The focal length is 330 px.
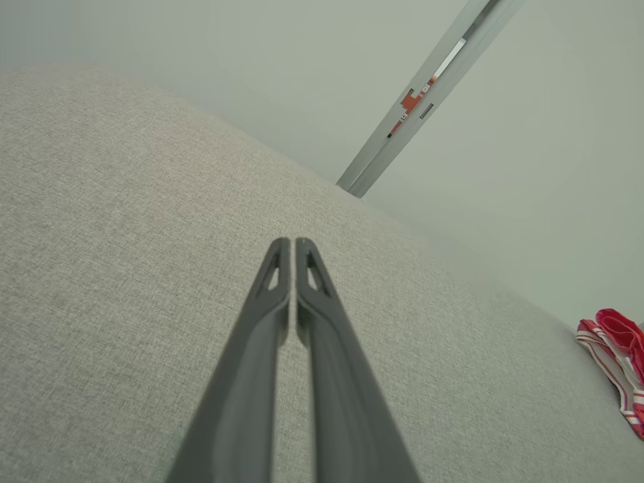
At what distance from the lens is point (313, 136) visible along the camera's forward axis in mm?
729

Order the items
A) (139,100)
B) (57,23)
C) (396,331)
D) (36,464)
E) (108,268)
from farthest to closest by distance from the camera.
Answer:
(57,23)
(139,100)
(396,331)
(108,268)
(36,464)

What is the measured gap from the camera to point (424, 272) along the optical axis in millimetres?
403

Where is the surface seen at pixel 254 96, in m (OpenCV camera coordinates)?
(-0.144, -0.312, 0.678)

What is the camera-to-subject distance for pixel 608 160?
29.75 inches

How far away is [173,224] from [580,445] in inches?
16.97

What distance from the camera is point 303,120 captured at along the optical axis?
2.325 feet

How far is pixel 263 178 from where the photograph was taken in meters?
0.352

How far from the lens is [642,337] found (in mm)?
496

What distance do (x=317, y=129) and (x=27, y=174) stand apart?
0.597 metres

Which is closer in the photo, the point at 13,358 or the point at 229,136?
the point at 13,358

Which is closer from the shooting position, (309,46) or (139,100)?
(139,100)

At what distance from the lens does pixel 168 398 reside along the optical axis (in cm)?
16.0

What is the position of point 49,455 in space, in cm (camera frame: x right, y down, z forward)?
(-11.4, 9.1, 12.2)

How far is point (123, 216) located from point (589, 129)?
2.895 ft

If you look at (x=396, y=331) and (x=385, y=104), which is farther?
(x=385, y=104)

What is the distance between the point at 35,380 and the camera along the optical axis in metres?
0.133

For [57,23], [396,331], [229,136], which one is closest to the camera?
[396,331]

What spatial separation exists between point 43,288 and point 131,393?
0.074 meters

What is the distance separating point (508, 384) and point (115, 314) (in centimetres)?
35.1

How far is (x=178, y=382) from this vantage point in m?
0.167

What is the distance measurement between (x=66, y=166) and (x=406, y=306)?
31.3 centimetres

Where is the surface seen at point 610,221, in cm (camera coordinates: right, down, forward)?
(69.6, -4.8, 84.7)
